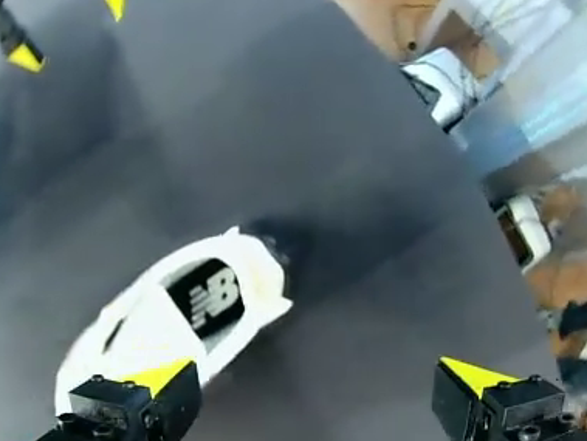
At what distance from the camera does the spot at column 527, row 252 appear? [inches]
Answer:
Roughly 31.8 inches from the viewpoint.
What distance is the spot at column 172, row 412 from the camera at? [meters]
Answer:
Around 0.084 meters.
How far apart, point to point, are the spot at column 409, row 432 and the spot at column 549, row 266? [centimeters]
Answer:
Just about 128.4 centimeters.
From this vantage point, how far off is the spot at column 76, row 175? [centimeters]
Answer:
32.6 centimeters, roughly.
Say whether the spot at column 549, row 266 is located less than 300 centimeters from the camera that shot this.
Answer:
Yep
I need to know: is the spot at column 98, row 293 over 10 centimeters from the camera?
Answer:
Yep
